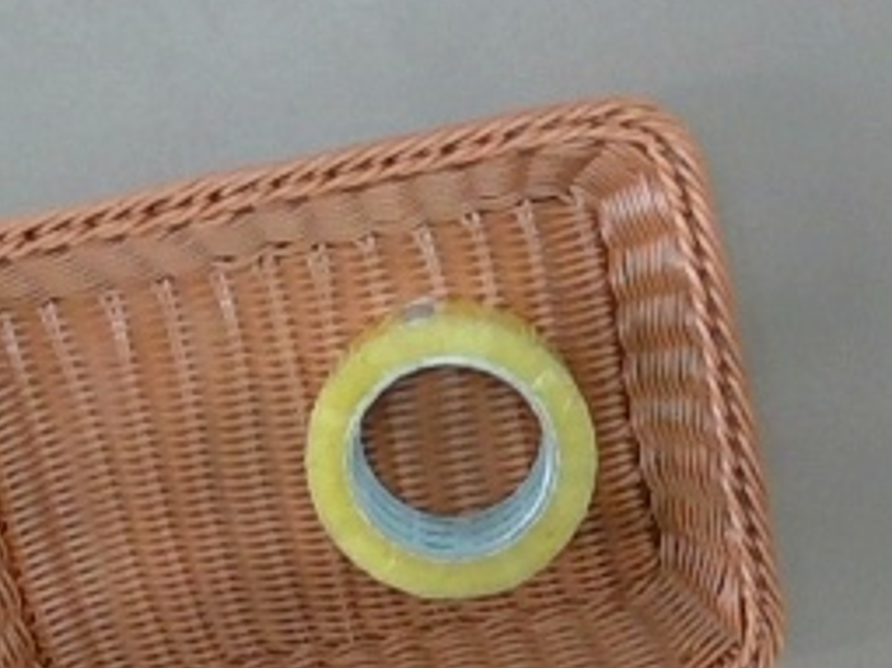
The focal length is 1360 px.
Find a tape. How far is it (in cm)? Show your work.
Position in the image: (446, 557)
Opposite edges: (449, 302), (449, 596)
Span in the image = 596 − 302 = 294 px
True span ≈ 11.6 cm
Depth = focal length × true span ÷ span in the image = 1360 × 11.6 ÷ 294 = 53.7 cm
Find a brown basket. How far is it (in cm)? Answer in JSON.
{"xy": [64, 400], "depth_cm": 57.0}
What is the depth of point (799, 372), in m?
0.57
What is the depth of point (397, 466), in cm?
57.4
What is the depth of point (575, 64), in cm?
54.7
